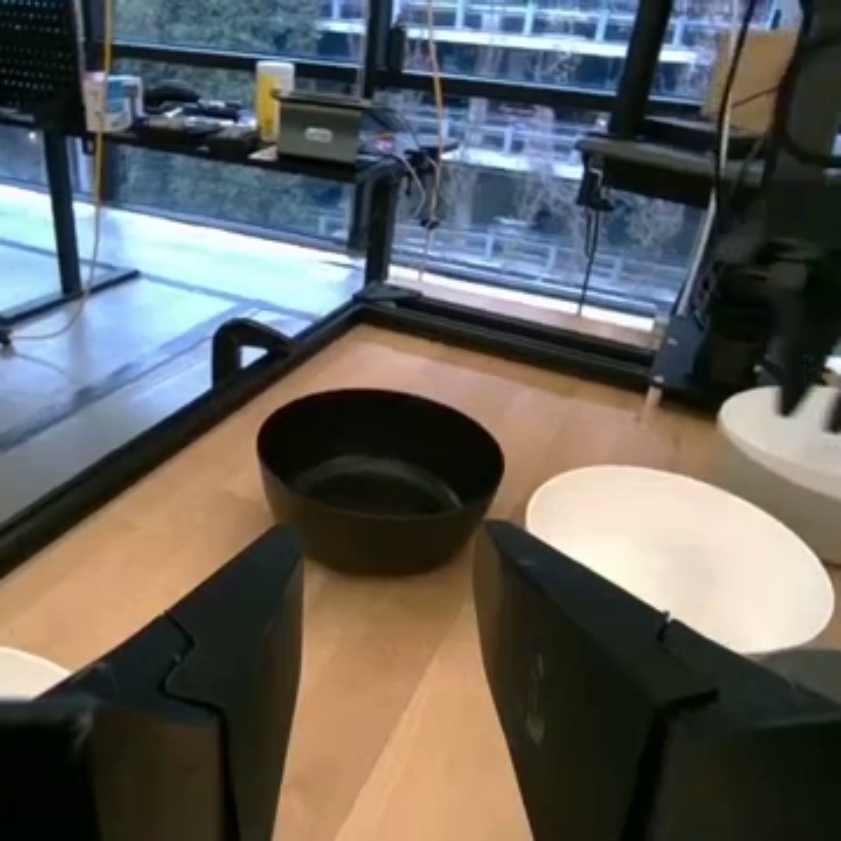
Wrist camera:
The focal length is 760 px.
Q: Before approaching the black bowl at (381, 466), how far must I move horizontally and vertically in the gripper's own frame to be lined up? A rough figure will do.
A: right 3 centimeters / down 16 centimeters
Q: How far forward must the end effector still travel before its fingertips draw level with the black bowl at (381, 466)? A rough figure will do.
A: 42 centimeters
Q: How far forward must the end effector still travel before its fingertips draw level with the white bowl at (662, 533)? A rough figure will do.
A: 32 centimeters
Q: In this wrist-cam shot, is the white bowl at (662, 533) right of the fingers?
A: yes
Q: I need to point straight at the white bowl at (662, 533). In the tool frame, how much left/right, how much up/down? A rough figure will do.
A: right 20 centimeters / down 17 centimeters
